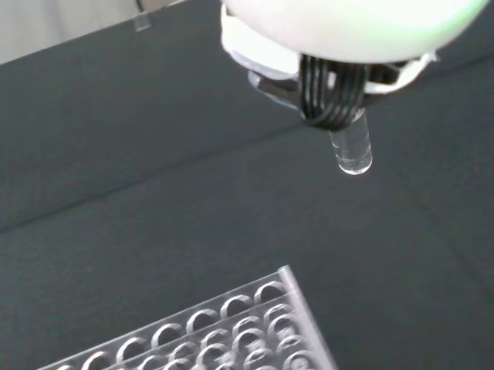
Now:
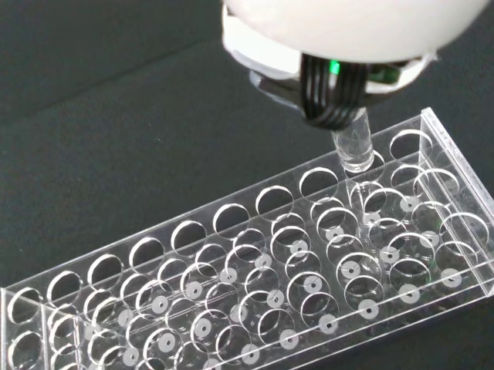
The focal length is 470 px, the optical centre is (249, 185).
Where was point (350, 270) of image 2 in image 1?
out of view
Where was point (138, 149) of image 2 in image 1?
[71, 277]
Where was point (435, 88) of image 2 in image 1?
[312, 236]
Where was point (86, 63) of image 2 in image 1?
[34, 197]
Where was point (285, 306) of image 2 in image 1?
out of view
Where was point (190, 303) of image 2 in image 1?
out of view
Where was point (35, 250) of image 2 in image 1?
out of view
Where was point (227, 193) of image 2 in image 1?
[143, 319]
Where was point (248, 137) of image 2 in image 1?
[166, 270]
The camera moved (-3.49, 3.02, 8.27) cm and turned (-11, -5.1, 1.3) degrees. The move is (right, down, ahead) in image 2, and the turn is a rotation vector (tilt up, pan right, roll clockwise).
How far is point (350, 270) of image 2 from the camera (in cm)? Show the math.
Same point in image 1: out of view, so can't triangulate
Estimated depth ≈ 27.5 cm
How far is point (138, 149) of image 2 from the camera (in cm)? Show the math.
Same point in image 1: (71, 277)
Lens distortion: small
Corrected for the turn = (71, 277) rotated by (11, 5.1, -1.3) degrees = (121, 188)
Shift in y = 188 − 149 = 39 px
Pixels from centre = 188 − 185 = 3 px
Depth = (focal length × move down − pixels from centre × move ahead) / shift = (470 × 3.02 − 3 × 8.27) / 39 = (1419.4 − 24.81) / 39 = 1394.59 / 39 = 35.8 cm
